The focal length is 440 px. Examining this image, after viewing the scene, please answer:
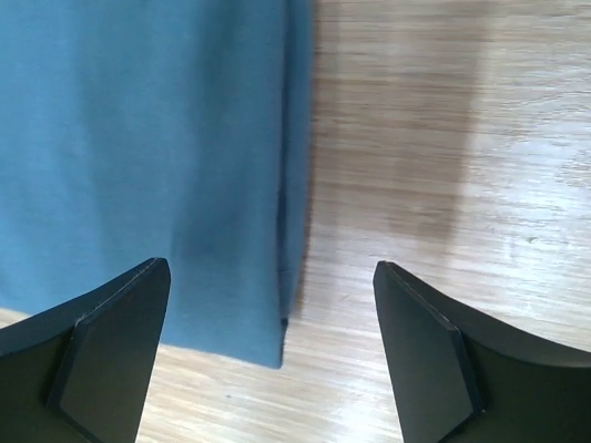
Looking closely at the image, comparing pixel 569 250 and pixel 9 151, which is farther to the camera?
pixel 9 151

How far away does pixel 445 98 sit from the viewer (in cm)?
14.6

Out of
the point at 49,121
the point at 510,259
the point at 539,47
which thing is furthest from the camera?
the point at 49,121

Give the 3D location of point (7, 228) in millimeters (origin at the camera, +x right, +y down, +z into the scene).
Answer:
(-145, 4, 210)

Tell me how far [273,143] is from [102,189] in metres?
0.08

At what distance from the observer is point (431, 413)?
9.8 cm

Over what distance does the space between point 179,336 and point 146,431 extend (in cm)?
10.1

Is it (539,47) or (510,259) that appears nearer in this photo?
(539,47)

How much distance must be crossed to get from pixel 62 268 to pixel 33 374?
15.9cm

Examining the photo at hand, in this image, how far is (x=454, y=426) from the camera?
86mm

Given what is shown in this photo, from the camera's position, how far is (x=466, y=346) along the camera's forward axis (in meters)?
0.08

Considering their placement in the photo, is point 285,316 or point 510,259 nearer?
point 510,259

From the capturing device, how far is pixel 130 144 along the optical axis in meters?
0.17

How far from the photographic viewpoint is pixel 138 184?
7.09 inches

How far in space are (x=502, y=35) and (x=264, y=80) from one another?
77mm

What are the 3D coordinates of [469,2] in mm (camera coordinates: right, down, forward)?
(53, -67, 134)

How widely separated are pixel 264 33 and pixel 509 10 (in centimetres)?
7.6

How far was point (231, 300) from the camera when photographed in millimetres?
186

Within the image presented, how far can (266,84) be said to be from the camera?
5.96 inches

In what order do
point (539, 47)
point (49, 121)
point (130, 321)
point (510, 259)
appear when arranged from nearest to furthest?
point (130, 321), point (539, 47), point (510, 259), point (49, 121)

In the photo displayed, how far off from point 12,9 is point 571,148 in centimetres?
21.5

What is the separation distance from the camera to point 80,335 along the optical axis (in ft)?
0.27

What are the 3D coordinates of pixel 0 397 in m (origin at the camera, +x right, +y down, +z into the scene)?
(-0.042, 0.025, 0.059)
